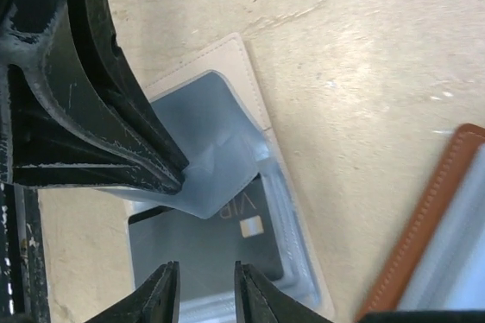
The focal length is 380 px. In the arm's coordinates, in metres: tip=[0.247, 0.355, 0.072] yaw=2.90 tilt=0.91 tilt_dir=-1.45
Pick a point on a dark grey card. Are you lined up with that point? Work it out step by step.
Dark grey card: pixel (224, 239)
Going straight down, the gripper lands at: (253, 264)
Error right in the image ~ -0.009 m
Error up in the image ~ 0.014 m
Image right, in the arm's axes = (cos(yaw), sin(yaw)) = (cos(2.90), sin(2.90)) = (-0.971, 0.239)
Image up, in the arm's axes = (-sin(yaw), cos(yaw)) = (-0.239, -0.971)
Move = error right * image right + error up * image up = -0.009 * (-0.971, 0.239) + 0.014 * (-0.239, -0.971) = (0.005, -0.016) m
Goal = tip + move = (0.247, 0.355) + (0.005, -0.016) = (0.252, 0.339) m
Distance to move = sqrt(0.005**2 + (-0.016)**2) = 0.017 m
Lined up (within 0.02 m)? 0.017 < 0.02, so yes
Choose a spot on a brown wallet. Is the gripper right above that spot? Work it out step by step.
Brown wallet: pixel (470, 136)
Going straight down, the gripper lands at: (253, 264)
Error right in the image ~ 0.100 m
Error up in the image ~ 0.058 m
Image right, in the arm's axes = (cos(yaw), sin(yaw)) = (cos(2.90), sin(2.90)) = (-0.971, 0.239)
Image up, in the arm's axes = (-sin(yaw), cos(yaw)) = (-0.239, -0.971)
Move = error right * image right + error up * image up = 0.100 * (-0.971, 0.239) + 0.058 * (-0.239, -0.971) = (-0.111, -0.032) m
Goal = tip + move = (0.247, 0.355) + (-0.111, -0.032) = (0.136, 0.323) m
Distance to move = sqrt((-0.111)**2 + (-0.032)**2) = 0.116 m
Lined up (within 0.02 m)? 0.116 >= 0.02, so no
